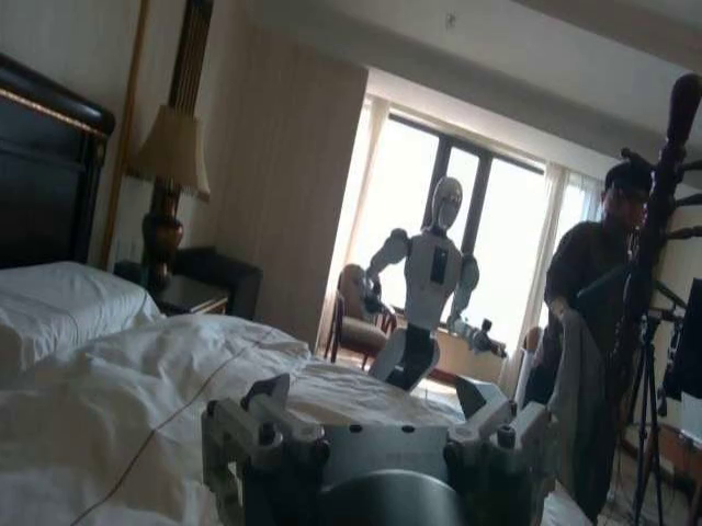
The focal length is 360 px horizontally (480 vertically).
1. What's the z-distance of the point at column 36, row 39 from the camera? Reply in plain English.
1.30m or so.
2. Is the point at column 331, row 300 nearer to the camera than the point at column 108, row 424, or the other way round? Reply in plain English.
That's the point at column 108, row 424.
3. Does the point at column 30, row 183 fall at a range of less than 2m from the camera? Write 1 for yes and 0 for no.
1
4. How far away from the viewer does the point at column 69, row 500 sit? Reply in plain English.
0.56m from the camera.
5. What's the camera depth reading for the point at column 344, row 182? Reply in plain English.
Looks like 3.53m.
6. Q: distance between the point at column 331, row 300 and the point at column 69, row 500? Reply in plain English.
3.27m or so.
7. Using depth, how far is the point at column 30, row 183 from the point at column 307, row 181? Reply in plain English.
2.31m
